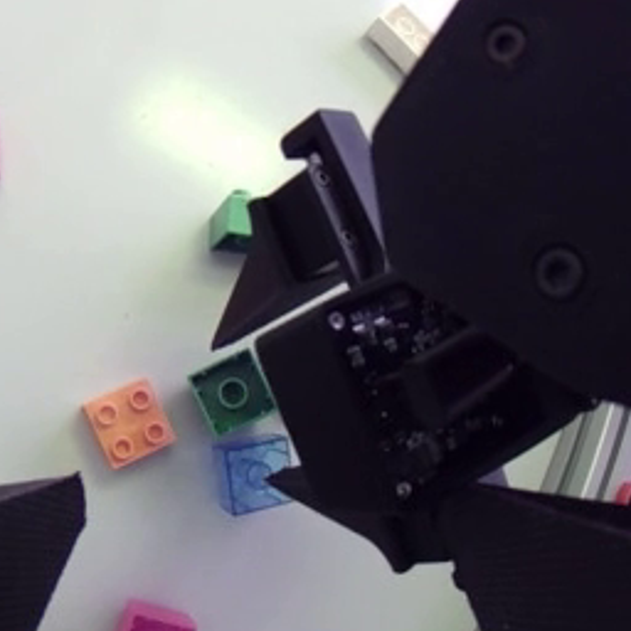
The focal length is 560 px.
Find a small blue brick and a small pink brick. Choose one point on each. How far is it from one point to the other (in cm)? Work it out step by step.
Small blue brick: pixel (250, 457), depth: about 25.5 cm
Small pink brick: pixel (158, 629), depth: about 23.0 cm
Difference in the image plane: about 8.9 cm
Depth difference = 25.5 - 23.0 = 2.5 cm
Distance = sqrt(difference in the image plane^2 + depth difference^2) = sqrt(8.9^2 + 2.5^2) = 9.2 cm
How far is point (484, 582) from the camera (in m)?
0.085
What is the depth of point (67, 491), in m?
0.099
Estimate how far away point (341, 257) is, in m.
0.171
